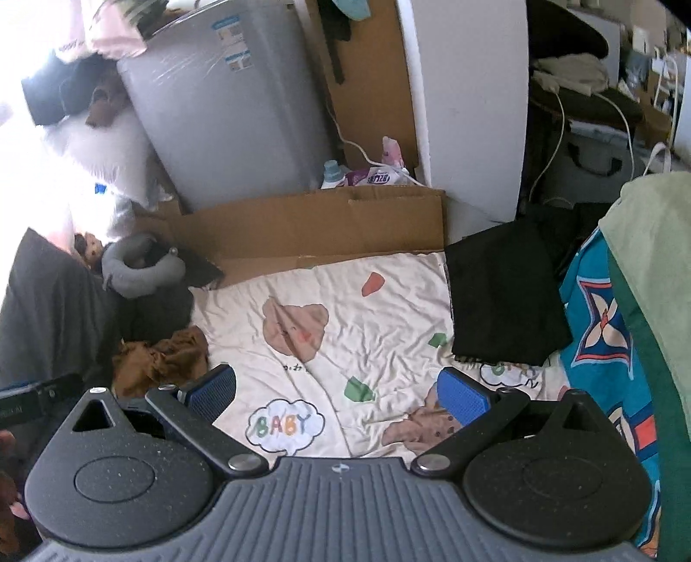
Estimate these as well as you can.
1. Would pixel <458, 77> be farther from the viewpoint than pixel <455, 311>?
No.
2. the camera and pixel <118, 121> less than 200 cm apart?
Yes.
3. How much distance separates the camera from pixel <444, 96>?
Approximately 55.8 cm.
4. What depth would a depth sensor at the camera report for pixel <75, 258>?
Approximately 75.7 cm.
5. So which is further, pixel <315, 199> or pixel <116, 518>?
Pixel <315, 199>.
